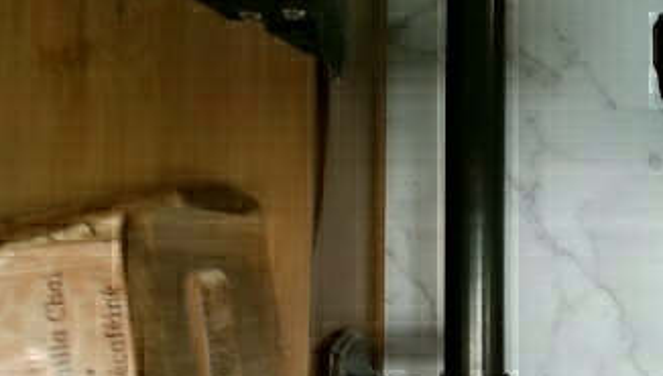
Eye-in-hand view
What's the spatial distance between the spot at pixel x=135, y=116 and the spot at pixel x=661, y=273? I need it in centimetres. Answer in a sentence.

Taking depth into account, the spot at pixel x=135, y=116 and the spot at pixel x=661, y=273 are 22.8 centimetres apart.

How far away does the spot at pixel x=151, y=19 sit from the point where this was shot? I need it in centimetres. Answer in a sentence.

The camera sees the spot at pixel x=151, y=19 at a depth of 20.3 centimetres.

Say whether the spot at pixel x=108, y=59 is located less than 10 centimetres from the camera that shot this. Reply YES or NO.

NO

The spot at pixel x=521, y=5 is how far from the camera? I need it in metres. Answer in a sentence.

In camera coordinates, the spot at pixel x=521, y=5 has a depth of 0.297 metres.

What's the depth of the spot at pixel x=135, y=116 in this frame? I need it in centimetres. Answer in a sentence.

From where the picture was taken, the spot at pixel x=135, y=116 is about 20.1 centimetres away.

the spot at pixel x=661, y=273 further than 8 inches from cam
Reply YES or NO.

YES

